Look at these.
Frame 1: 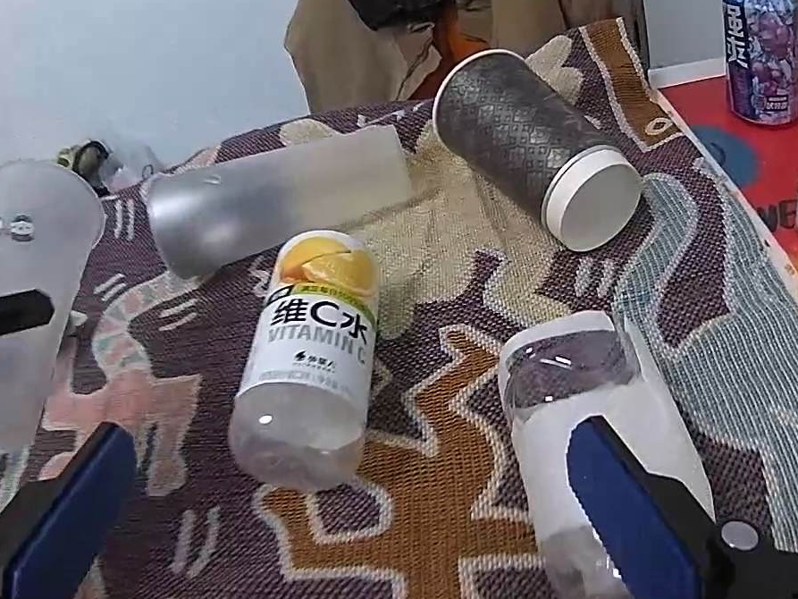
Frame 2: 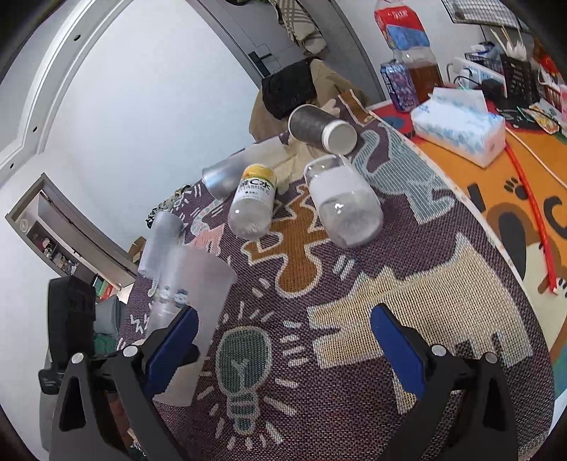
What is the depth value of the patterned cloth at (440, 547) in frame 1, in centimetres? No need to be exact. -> It's roughly 22 cm from the lens.
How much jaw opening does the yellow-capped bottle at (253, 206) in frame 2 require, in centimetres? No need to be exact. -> About 6 cm.
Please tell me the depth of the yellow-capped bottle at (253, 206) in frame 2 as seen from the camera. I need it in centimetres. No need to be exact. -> 30 cm, roughly.
